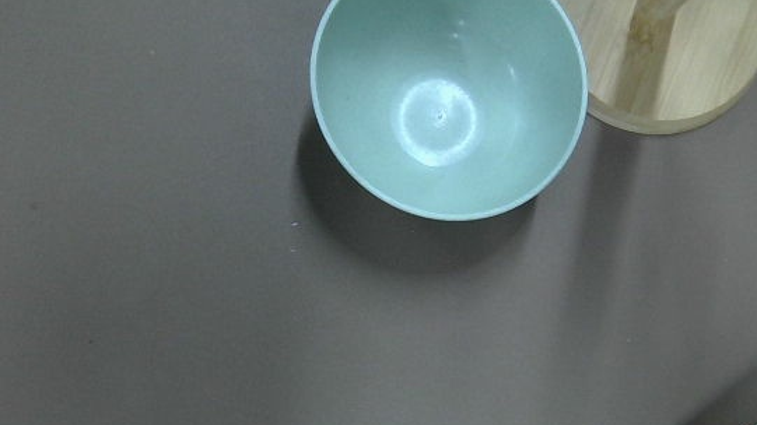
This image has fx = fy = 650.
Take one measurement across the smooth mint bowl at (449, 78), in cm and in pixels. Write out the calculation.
Real size ≈ 13.4 cm
Edge pixels: (312, 97), (585, 97)
Size in the image = 585 − 312 = 273 px
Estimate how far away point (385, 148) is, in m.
0.349
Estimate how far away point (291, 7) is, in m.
0.358
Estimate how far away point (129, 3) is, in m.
0.346
